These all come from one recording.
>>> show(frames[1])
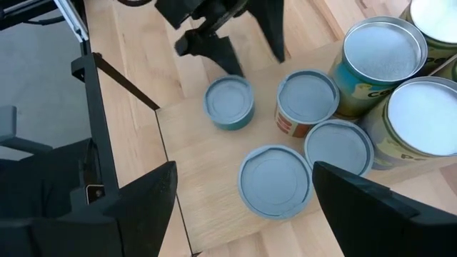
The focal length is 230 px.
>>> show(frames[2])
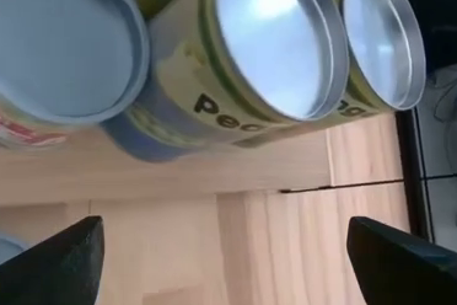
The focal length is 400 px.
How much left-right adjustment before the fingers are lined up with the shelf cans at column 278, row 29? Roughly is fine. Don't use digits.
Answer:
Two centimetres right
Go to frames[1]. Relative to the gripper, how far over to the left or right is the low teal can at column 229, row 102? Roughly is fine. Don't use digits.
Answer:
One centimetre left
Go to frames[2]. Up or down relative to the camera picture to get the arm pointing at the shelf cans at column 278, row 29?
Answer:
Up
